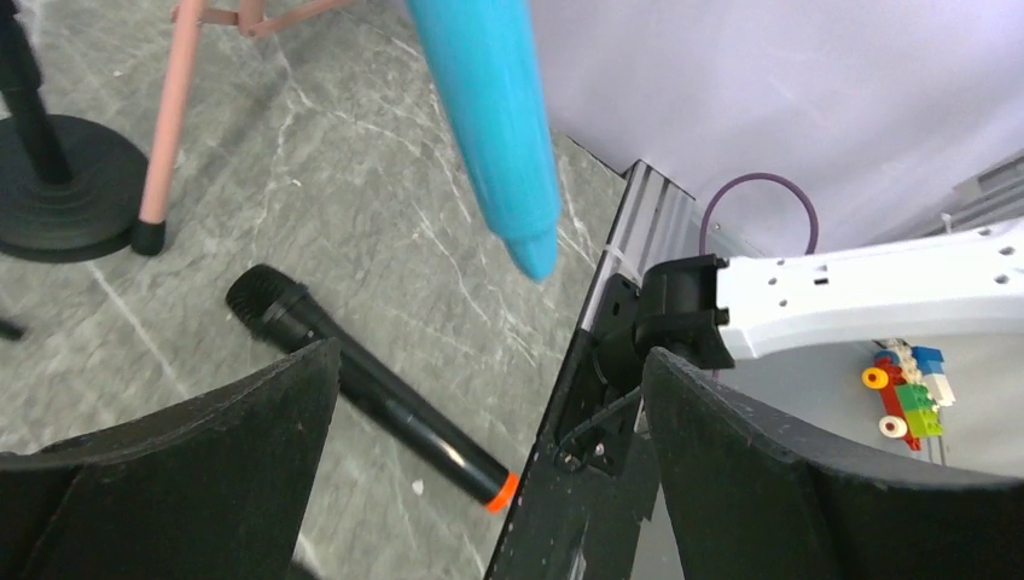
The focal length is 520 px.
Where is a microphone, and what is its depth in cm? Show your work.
Pixel: (272, 302)
Endpoints: (238, 280), (515, 486)
Apparent span = √((515 − 238)² + (486 − 280)²) = 345 px
True span ≈ 24.0 cm
Depth = focal length × true span ÷ apparent span = 520 × 24.0 ÷ 345 = 36.2 cm
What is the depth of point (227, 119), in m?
0.429
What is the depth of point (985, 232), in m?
0.306
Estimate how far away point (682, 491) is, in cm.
11.3
